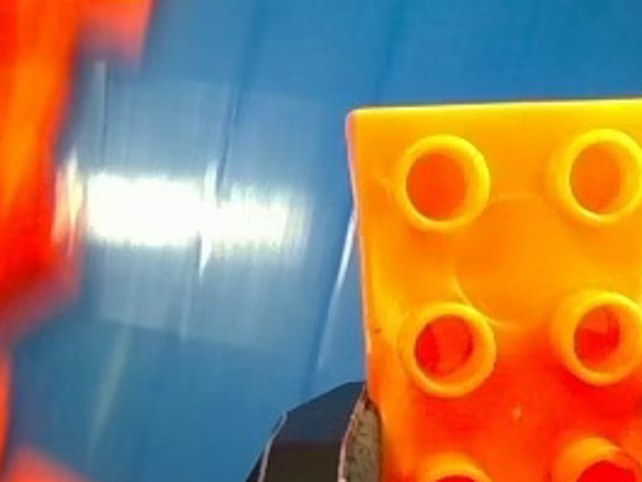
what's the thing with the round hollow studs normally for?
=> building toy structures
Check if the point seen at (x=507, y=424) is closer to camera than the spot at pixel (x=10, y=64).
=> Yes.
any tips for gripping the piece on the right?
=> Grip it squarely by its flat sides so it doesn't twist or slip.
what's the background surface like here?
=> shiny blue surface
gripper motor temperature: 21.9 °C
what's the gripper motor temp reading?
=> 21.9 °C
